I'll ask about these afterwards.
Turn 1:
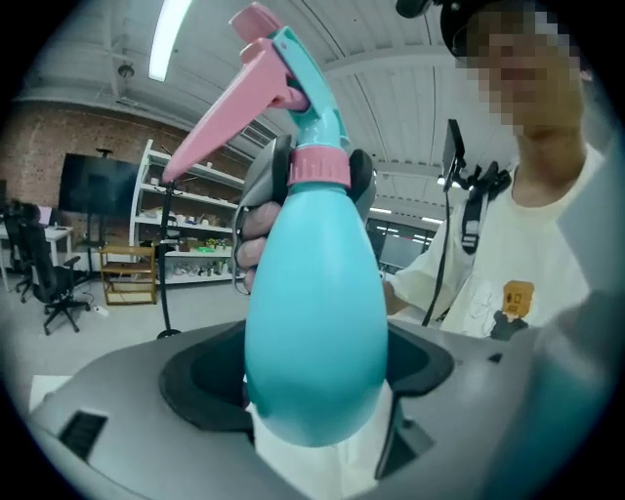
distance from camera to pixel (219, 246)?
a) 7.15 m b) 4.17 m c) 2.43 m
c) 2.43 m
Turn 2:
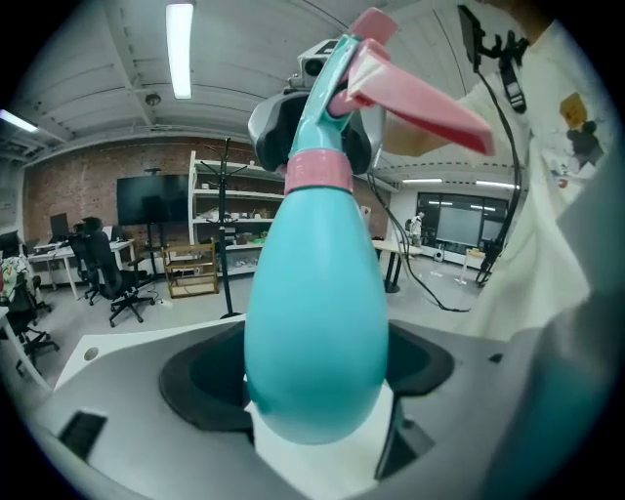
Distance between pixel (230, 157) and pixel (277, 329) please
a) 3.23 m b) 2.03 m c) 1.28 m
a) 3.23 m
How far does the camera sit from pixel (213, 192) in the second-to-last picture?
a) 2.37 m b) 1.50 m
a) 2.37 m
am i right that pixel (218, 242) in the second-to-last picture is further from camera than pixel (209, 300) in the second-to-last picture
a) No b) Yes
b) Yes
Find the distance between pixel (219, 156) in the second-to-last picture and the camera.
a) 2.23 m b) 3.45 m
a) 2.23 m
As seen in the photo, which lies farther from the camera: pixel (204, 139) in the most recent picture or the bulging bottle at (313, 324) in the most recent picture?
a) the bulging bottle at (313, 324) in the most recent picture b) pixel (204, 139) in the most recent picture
b) pixel (204, 139) in the most recent picture
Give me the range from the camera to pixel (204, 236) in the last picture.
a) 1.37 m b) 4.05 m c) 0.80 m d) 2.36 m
d) 2.36 m
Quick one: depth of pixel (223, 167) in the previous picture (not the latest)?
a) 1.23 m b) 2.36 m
b) 2.36 m
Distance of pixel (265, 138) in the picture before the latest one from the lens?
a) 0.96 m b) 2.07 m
b) 2.07 m
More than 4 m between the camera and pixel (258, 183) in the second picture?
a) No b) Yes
a) No
